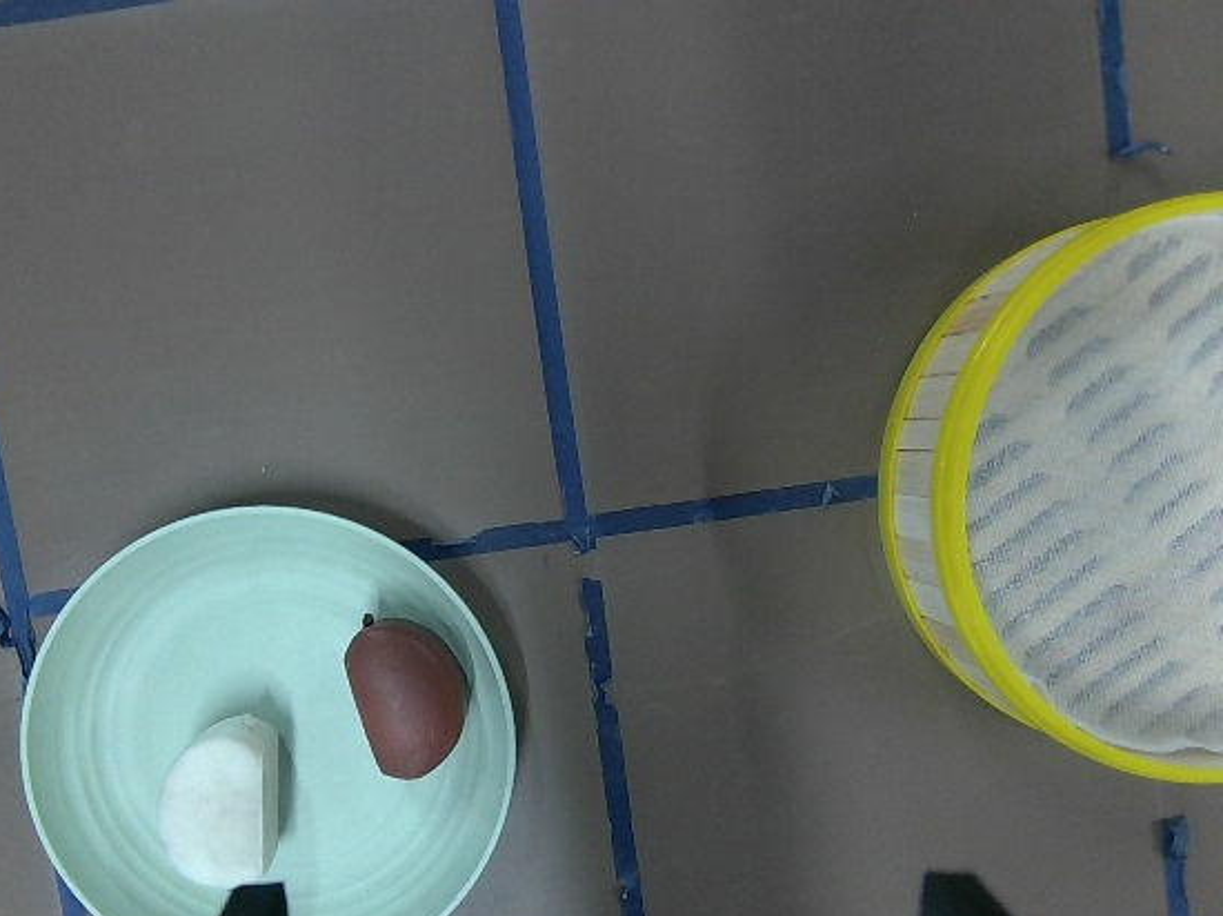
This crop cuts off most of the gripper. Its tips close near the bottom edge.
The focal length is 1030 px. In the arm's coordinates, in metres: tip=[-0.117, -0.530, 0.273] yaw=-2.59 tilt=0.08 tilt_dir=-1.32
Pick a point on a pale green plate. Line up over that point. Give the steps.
Pale green plate: pixel (232, 610)
Where the gripper would land: (537, 643)
Error right in the image ≈ -0.130 m
Error up in the image ≈ 0.018 m
Image right, in the arm's axes = (cos(yaw), sin(yaw)) = (cos(-2.59), sin(-2.59)) = (-0.852, -0.524)
Image up, in the arm's axes = (-sin(yaw), cos(yaw)) = (0.524, -0.852)
Move = error right × image right + error up × image up = -0.130 × (-0.852, -0.524) + 0.018 × (0.524, -0.852) = (0.120, 0.053) m
Goal = tip + move = (-0.117, -0.530) + (0.120, 0.053) = (0.003, -0.477) m
Length of the move = √(0.120² + 0.053²) = 0.131 m
Lined up before the move (within 0.02 m)? 0.131 ≥ 0.02, so no
